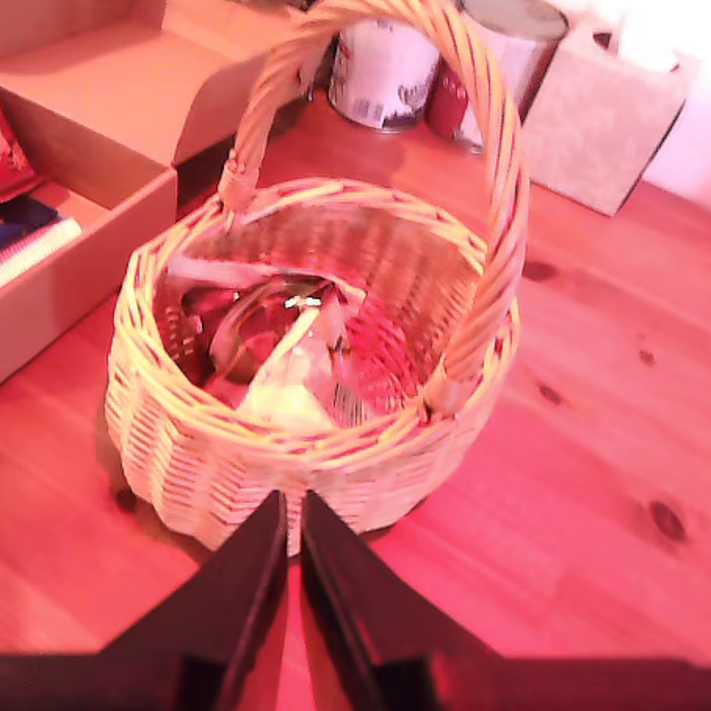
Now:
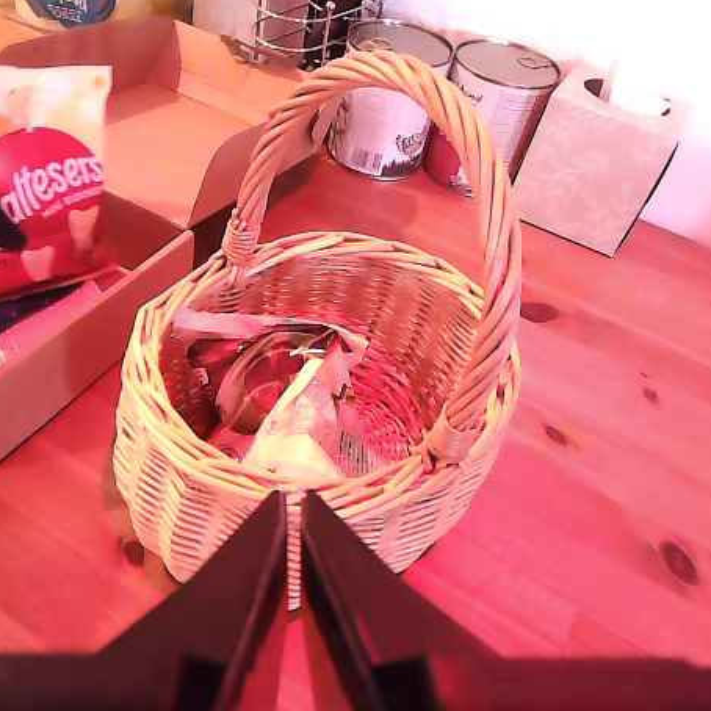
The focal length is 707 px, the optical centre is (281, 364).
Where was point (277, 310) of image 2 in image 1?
[274, 260]
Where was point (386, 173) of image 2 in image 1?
[386, 125]
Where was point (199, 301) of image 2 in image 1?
[194, 247]
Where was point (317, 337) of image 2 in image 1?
[314, 288]
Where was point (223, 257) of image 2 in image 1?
[219, 202]
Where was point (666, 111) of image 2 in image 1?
[675, 68]
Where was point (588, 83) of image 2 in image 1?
[596, 36]
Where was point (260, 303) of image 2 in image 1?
[257, 251]
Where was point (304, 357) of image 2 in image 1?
[300, 308]
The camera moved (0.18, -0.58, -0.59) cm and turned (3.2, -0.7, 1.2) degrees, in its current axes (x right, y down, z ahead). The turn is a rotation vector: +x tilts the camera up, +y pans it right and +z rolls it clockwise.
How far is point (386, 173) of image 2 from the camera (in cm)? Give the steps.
In image 1: (386, 125)
Lens distortion: small
Without the rotation = (386, 125) rotated by (-3.2, 0.7, -1.2) degrees = (388, 166)
Disparity in y = 166 - 173 = -7 px, too small to triangulate
Depth ≈ 71.3 cm
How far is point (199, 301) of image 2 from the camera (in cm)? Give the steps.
In image 1: (194, 247)
Lens distortion: small
Without the rotation = (194, 247) rotated by (-3.2, 0.7, -1.2) degrees = (201, 289)
Disparity in y = 289 - 301 = -12 px
Pixels from centre = 289 - 364 = -75 px
Depth = (focal length × move down - pixels from centre × move ahead) / disparity = (707 × (-0.58) - (-75) × (-0.59)) / (-12) = (-410.06 - 44.25) / (-12) = -454.31 / (-12) = 37.9 cm
